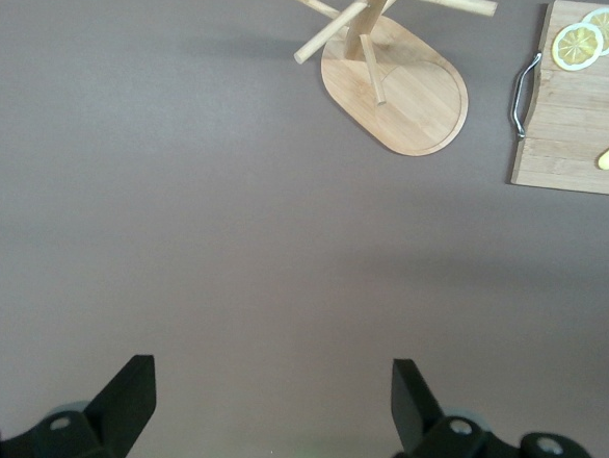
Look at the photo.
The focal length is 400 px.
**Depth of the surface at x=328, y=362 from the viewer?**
644 millimeters from the camera.

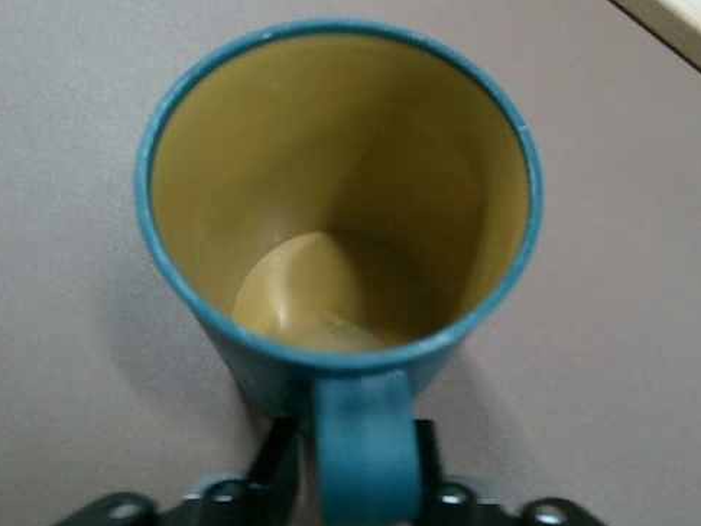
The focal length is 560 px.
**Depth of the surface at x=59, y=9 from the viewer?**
256 millimeters from the camera.

